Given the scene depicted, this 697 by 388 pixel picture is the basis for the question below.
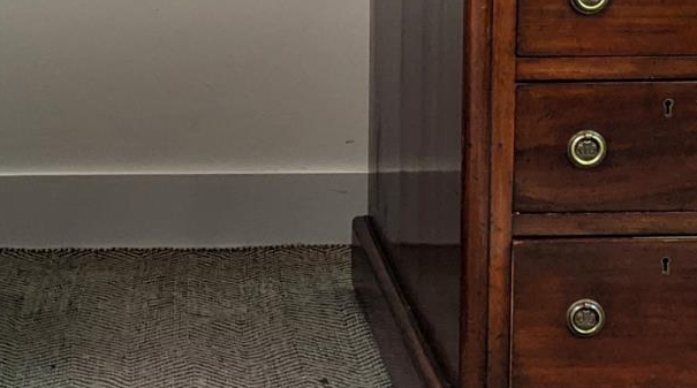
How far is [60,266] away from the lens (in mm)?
2715

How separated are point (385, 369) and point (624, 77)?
70 centimetres

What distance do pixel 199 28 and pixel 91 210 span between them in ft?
1.24

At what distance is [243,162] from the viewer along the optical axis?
9.25ft

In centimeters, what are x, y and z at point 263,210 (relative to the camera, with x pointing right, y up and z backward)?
(-15, -3, -284)

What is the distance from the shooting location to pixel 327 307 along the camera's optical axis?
2.55m

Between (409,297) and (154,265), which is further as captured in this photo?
(154,265)

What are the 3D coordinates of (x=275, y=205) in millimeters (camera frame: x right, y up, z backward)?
(-130, -21, -2838)

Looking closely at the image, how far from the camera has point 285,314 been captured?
8.24ft

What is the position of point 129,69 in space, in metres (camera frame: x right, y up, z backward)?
(-0.38, 0.22, -2.75)

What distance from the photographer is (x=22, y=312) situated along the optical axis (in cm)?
249

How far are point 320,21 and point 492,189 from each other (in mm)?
1074

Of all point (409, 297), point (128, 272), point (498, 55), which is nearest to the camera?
point (498, 55)

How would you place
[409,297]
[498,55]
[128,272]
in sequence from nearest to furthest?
[498,55] → [409,297] → [128,272]

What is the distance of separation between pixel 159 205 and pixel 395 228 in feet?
2.18

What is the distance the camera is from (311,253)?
2.81 meters

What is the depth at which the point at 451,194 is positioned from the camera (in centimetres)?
188

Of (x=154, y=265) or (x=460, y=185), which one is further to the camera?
(x=154, y=265)

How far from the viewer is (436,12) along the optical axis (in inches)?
75.7

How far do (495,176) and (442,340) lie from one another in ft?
0.87

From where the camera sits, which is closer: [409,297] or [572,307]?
[572,307]

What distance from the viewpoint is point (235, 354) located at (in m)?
2.34

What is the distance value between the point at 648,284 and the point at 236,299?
0.92 meters
